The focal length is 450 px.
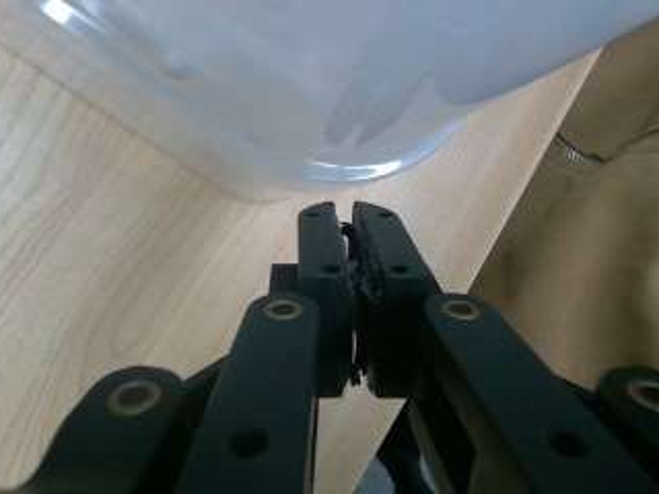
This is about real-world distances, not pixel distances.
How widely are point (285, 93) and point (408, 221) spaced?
8.5 centimetres

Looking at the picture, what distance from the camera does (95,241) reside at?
183mm

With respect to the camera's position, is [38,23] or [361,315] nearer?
[361,315]

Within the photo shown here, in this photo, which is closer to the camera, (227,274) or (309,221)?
(309,221)

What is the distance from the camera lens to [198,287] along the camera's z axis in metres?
0.195

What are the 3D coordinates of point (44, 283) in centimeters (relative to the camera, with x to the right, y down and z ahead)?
(-11.7, 1.5, 17.8)

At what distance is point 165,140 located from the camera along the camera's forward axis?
19.0cm

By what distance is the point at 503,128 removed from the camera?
0.238m

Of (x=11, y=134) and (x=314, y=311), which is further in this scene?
(x=11, y=134)

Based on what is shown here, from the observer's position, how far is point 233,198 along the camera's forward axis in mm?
198

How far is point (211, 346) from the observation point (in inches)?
7.74

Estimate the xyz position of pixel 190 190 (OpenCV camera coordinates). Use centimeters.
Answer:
(-6.1, -2.5, 19.3)

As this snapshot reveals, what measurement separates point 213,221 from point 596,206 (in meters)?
0.187

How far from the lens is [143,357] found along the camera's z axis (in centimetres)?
18.8

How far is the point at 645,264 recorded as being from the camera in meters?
0.208

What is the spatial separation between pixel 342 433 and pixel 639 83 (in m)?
0.265

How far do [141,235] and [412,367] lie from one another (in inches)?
5.59

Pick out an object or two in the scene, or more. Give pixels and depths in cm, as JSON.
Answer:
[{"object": "tan jacket sleeve", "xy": [657, 206], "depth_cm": 20.9}]
